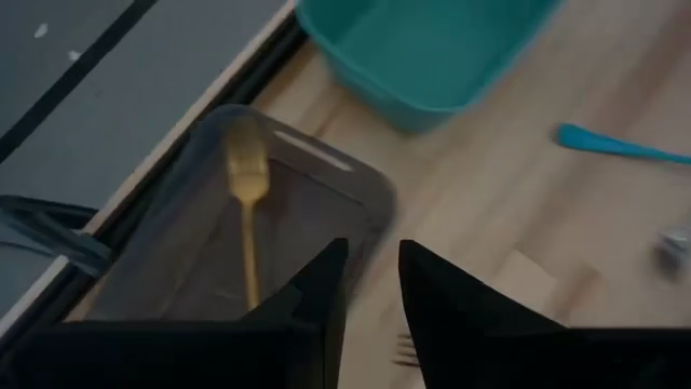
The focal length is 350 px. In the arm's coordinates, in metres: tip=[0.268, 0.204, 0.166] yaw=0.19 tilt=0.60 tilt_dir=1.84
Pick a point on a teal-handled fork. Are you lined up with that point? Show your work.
Teal-handled fork: pixel (574, 136)
Where the gripper would land if lowered straight down: (374, 276)
Gap right in the picture ≈ 0.171 m
Gap up in the picture ≈ 0.113 m
Picture right, in the arm's axes = (cos(yaw), sin(yaw)) = (cos(0.19), sin(0.19)) = (0.982, 0.189)
Picture up, in the arm's axes = (-sin(yaw), cos(yaw)) = (-0.189, 0.982)
Move = gap right * picture right + gap up * picture up = 0.171 * (0.982, 0.189) + 0.113 * (-0.189, 0.982) = (0.147, 0.143) m
Goal = tip + move = (0.268, 0.204) + (0.147, 0.143) = (0.415, 0.347) m
Distance to move = sqrt(0.147^2 + 0.143^2) = 0.205 m
Lined up (within 0.02 m)? 0.205 >= 0.02, so no
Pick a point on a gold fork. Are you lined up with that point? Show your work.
Gold fork: pixel (245, 157)
Where the gripper would land if lowered straight down: (374, 276)
Gap right in the picture ≈ -0.087 m
Gap up in the picture ≈ 0.078 m
Picture right, in the arm's axes = (cos(yaw), sin(yaw)) = (cos(0.19), sin(0.19)) = (0.982, 0.189)
Picture up, in the arm's axes = (-sin(yaw), cos(yaw)) = (-0.189, 0.982)
Move = gap right * picture right + gap up * picture up = -0.087 * (0.982, 0.189) + 0.078 * (-0.189, 0.982) = (-0.100, 0.060) m
Goal = tip + move = (0.268, 0.204) + (-0.100, 0.060) = (0.168, 0.264) m
Distance to move = sqrt((-0.100)^2 + 0.060^2) = 0.117 m
Lined up (within 0.02 m)? 0.117 >= 0.02, so no
